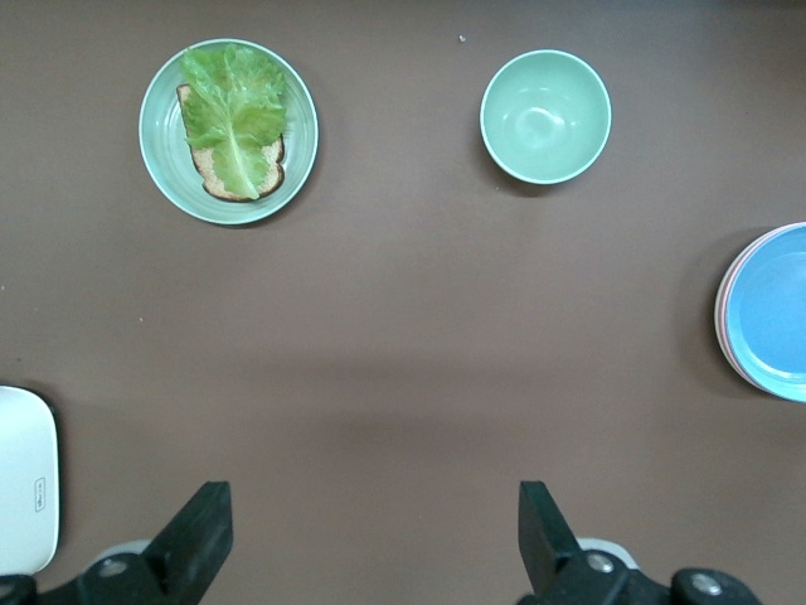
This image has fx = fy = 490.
distance camera to the pale green bowl at <547, 114>:
53.4cm
breadth of the pale green bowl at <547, 114>:
13.7cm
